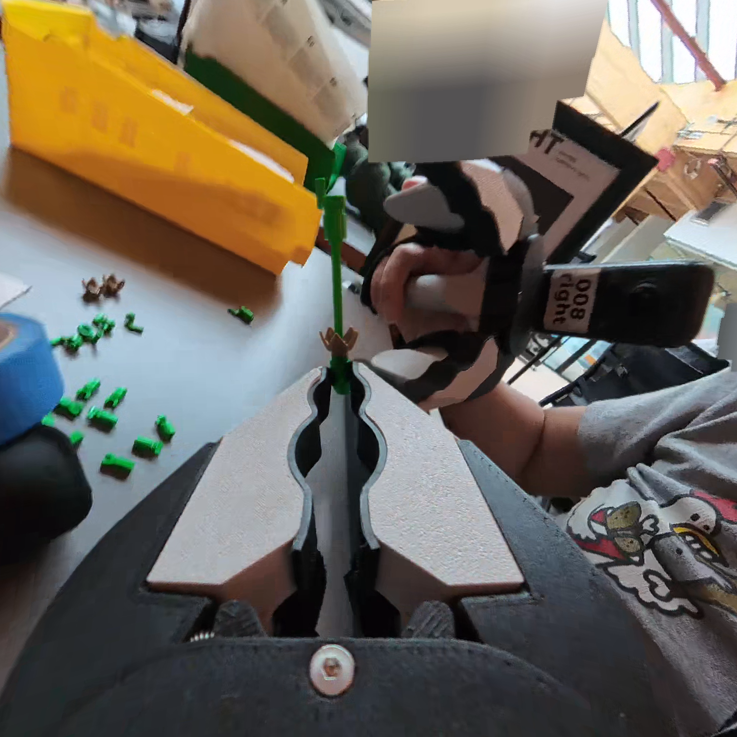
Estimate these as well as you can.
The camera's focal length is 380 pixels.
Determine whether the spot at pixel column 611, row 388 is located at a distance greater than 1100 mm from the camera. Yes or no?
Yes.

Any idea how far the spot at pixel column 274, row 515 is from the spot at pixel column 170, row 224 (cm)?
42.7 cm.

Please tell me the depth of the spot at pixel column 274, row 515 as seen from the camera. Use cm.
7.3 cm.

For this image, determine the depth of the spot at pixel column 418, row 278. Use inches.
10.2 in.

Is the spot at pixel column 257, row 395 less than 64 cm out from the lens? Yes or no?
Yes.

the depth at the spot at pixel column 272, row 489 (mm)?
78 mm.

